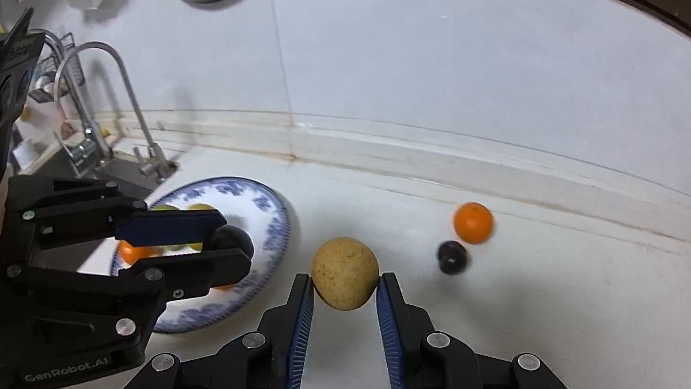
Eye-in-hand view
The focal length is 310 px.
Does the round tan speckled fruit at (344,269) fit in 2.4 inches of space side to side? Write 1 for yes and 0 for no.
1
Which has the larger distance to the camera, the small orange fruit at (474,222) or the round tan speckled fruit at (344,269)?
the small orange fruit
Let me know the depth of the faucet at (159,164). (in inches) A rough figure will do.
around 17 inches
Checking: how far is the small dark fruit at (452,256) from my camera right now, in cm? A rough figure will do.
around 25 centimetres
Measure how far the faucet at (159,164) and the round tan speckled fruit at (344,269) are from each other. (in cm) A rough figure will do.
around 44 centimetres
